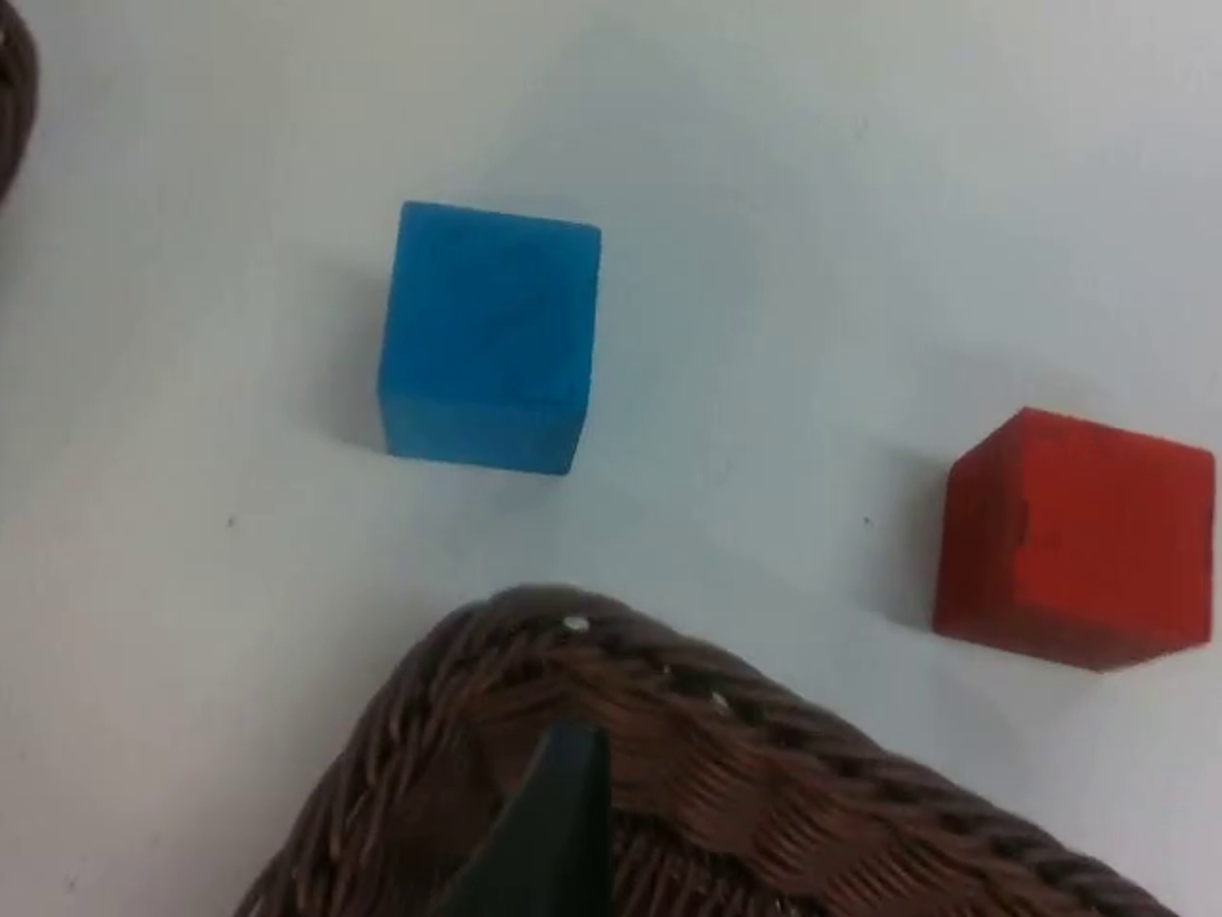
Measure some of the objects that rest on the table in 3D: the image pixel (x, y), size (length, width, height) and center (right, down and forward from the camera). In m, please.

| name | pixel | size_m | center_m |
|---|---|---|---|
| blue cube | [489, 335] | [0.050, 0.048, 0.051] | [-0.030, -0.026, 0.298] |
| red cube | [1070, 541] | [0.051, 0.049, 0.049] | [0.115, 0.024, 0.299] |

